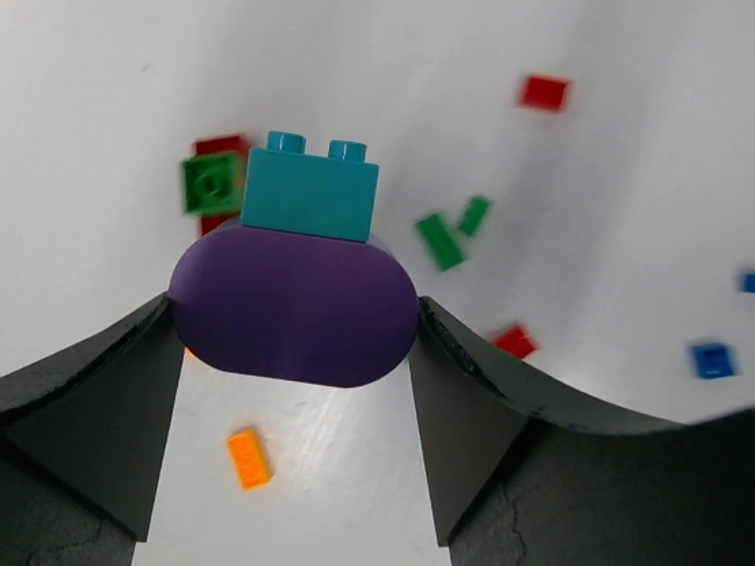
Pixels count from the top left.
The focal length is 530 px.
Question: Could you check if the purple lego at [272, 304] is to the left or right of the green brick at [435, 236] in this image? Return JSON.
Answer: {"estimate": "left"}

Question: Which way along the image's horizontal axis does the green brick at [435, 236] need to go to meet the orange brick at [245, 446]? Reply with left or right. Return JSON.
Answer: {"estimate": "left"}

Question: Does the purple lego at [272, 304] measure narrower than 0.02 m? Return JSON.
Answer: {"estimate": false}

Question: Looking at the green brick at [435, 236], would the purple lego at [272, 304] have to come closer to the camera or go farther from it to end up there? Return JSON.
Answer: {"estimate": "farther"}

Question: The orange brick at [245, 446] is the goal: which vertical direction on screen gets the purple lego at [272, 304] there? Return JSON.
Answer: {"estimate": "down"}

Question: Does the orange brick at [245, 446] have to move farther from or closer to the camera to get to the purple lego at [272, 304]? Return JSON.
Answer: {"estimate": "closer"}

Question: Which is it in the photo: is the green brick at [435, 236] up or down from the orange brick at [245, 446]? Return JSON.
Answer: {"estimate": "up"}

